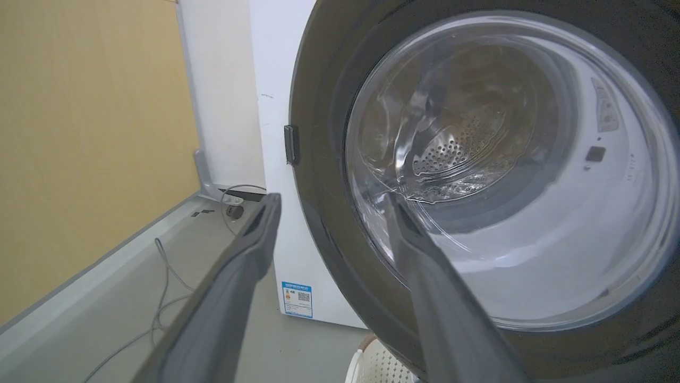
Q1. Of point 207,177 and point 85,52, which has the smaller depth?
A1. point 85,52

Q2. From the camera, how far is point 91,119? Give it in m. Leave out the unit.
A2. 0.651

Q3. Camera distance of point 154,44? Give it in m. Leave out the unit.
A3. 0.786

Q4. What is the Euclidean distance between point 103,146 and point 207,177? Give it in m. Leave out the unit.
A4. 0.424

